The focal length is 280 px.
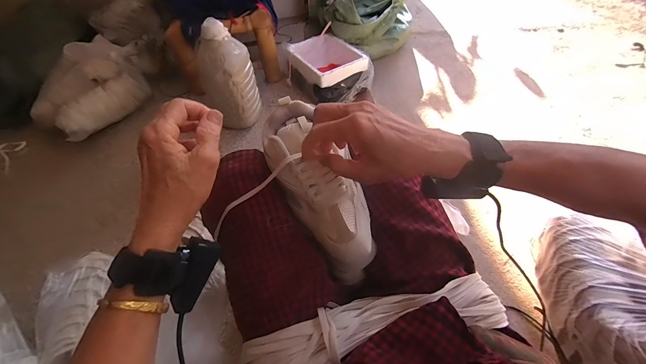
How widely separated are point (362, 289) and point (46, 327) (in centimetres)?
74.6

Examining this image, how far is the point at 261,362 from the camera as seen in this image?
1.074 feet

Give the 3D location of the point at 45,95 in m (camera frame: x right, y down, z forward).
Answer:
(-1.182, -0.367, 1.207)

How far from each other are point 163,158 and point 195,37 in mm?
1226

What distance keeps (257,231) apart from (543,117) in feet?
4.817

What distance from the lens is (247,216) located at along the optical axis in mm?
366

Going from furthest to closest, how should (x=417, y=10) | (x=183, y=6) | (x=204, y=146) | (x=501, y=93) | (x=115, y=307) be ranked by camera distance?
(x=417, y=10) > (x=501, y=93) > (x=183, y=6) > (x=204, y=146) > (x=115, y=307)

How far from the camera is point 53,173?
1114 millimetres

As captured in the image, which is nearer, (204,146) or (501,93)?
(204,146)

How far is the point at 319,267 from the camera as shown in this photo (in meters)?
0.370

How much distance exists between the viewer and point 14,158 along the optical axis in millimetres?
1215

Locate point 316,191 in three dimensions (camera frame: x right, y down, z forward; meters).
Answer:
(-0.008, 0.012, 0.356)

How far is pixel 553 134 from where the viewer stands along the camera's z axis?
123.9cm

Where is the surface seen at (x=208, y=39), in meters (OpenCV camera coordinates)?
(-0.403, -0.503, 1.001)

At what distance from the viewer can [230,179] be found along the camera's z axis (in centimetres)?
38.4

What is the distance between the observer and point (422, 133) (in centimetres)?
28.2

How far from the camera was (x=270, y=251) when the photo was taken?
357 millimetres

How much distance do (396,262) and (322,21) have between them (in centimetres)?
143.7

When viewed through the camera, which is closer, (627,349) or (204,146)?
(204,146)

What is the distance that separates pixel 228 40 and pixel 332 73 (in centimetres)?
41.8

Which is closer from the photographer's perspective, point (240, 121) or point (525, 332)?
point (525, 332)

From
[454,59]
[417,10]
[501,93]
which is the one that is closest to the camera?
[501,93]

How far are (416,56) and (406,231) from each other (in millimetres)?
1537
